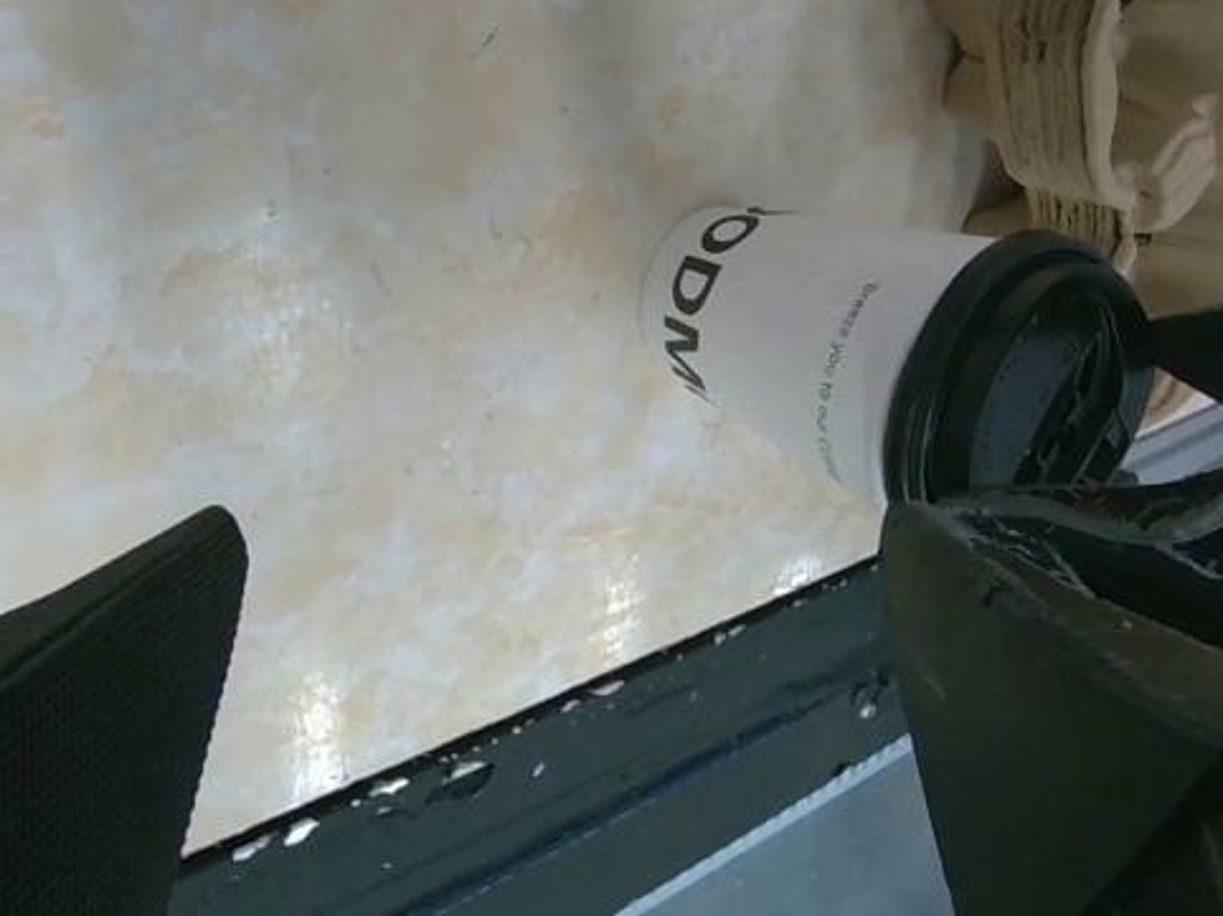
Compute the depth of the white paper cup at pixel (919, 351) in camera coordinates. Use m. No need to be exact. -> 0.27 m.
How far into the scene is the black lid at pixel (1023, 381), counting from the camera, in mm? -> 275 mm.
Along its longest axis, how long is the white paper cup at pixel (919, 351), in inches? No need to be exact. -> 6 in.
